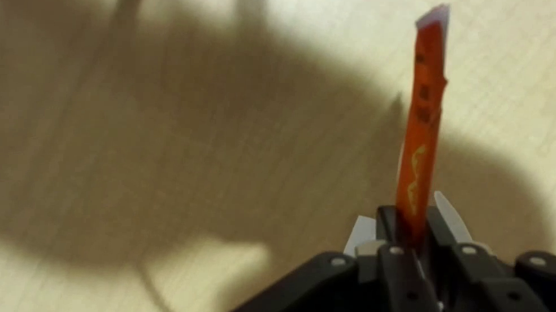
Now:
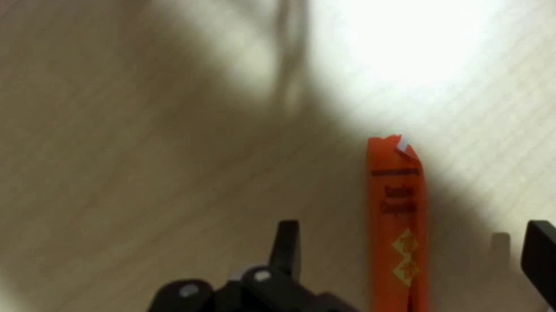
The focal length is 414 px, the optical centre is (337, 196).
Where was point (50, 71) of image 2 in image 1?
out of view
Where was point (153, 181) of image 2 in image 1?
[34, 63]
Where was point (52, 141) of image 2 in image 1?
out of view
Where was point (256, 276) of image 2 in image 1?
on the gripper
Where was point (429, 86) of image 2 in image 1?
out of view
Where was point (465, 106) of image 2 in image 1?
out of view
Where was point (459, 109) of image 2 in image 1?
out of view
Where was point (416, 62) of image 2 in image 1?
out of view
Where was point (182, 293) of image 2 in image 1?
on the gripper
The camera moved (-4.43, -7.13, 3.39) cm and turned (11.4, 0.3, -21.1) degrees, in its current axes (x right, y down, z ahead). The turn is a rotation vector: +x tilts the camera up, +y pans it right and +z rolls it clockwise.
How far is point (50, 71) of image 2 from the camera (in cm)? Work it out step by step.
In image 1: out of view, so can't triangulate
Estimated depth ≈ 19.2 cm
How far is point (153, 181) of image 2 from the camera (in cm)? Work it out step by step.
In image 1: (34, 63)
Lens distortion: small
Corrected for the turn = (34, 63) rotated by (-11.4, -0.3, 21.1) degrees = (100, 55)
Parallax in y = 55 - 181 = -126 px
Pixels from centre = 55 - 196 = -141 px
Depth = (focal length * move down - pixels from centre * move ahead) / parallax = (414 * (-7.13) - (-141) * 3.39) / (-126) = (-2951.82 - (-477.99)) / (-126) = -2473.83 / (-126) = 19.6 cm
